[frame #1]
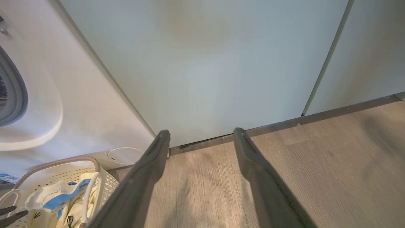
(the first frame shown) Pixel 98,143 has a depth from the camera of 39.6 centimeters.
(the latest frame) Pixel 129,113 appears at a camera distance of 33.5 centimeters.
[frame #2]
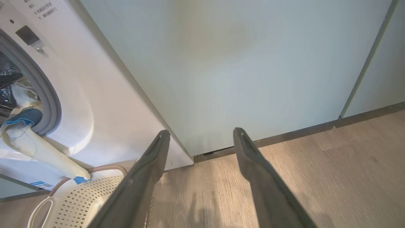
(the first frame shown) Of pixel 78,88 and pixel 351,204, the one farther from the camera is pixel 351,204.
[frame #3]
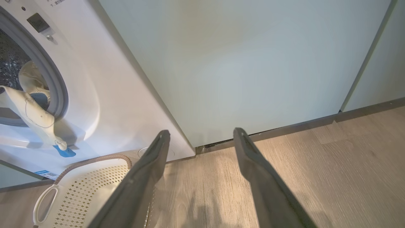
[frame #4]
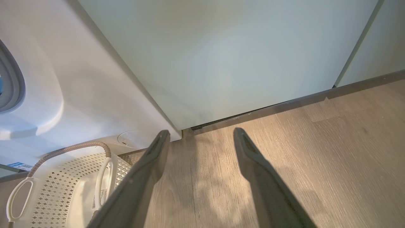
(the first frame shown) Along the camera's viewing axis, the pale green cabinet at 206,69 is 28.5 centimeters out.
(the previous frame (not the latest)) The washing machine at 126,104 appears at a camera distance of 31.9 centimeters.
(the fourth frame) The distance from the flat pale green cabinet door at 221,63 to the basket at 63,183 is 61.8 centimeters.
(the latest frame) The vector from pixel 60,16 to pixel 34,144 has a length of 40.3 centimeters.
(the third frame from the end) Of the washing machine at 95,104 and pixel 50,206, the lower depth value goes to the washing machine at 95,104.
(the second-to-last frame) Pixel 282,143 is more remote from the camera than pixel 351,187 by 12.2 centimeters.
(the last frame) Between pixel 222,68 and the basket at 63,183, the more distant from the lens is the basket at 63,183.
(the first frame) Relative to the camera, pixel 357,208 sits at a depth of 36.4 centimeters.
